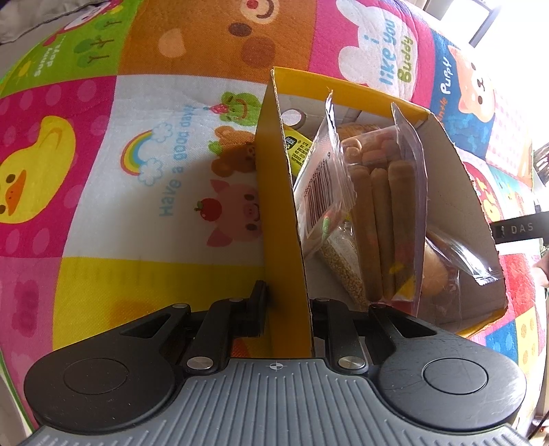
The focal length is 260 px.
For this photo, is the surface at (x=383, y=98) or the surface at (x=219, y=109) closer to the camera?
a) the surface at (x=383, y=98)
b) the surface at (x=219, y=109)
a
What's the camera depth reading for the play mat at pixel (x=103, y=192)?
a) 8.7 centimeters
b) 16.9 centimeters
b
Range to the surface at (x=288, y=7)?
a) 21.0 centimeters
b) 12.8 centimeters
a
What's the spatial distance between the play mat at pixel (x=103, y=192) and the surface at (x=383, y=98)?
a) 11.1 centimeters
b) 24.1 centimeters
b
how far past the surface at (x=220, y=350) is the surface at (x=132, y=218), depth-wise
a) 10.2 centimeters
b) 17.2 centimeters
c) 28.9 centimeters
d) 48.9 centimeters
a
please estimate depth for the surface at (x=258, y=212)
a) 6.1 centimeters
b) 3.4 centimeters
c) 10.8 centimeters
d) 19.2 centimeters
d
